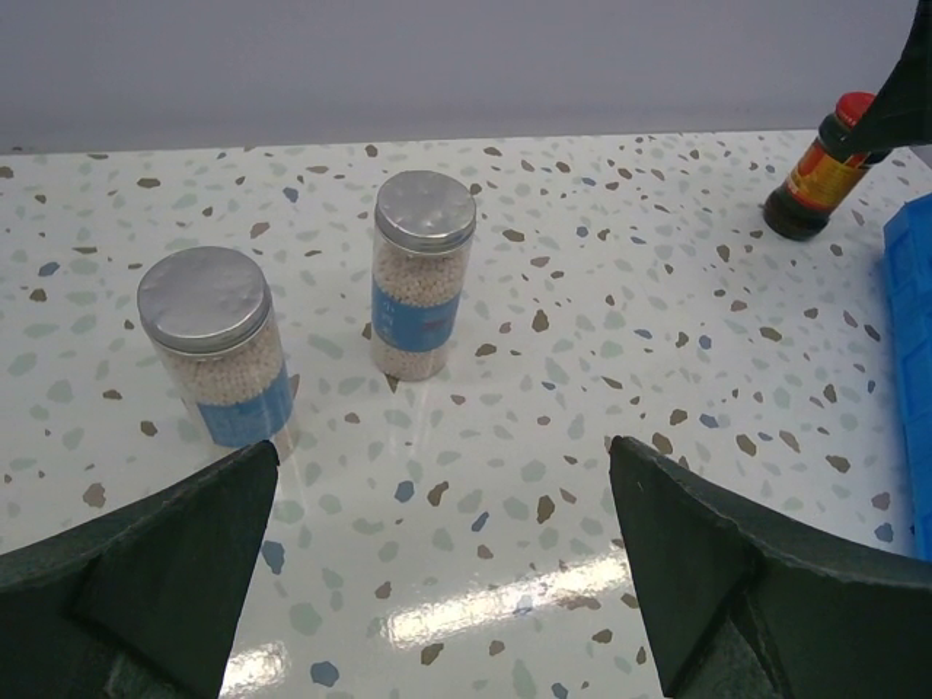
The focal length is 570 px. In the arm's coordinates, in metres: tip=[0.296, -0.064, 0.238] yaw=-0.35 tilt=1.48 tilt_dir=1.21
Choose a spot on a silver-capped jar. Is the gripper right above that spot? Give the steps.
Silver-capped jar: at (425, 211)
Where the gripper would land: (404, 625)
Error right in the image ≈ -0.007 m, ignoring height (the point only appears right of the landing spot because of the viewpoint)
Error up in the image ≈ 0.184 m
Image right, in the arm's axes = (cos(yaw), sin(yaw)) = (cos(-0.35), sin(-0.35)) = (0.939, -0.343)
Image up, in the arm's axes = (-sin(yaw), cos(yaw)) = (0.343, 0.939)
Move = error right × image right + error up × image up = -0.007 × (0.939, -0.343) + 0.184 × (0.343, 0.939) = (0.057, 0.175) m
New position = tip + move = (0.296, -0.064) + (0.057, 0.175) = (0.353, 0.111) m
Distance to move = √(0.057² + 0.175²) = 0.184 m
Lined up (within 0.02 m)? 0.184 ≥ 0.02, so no
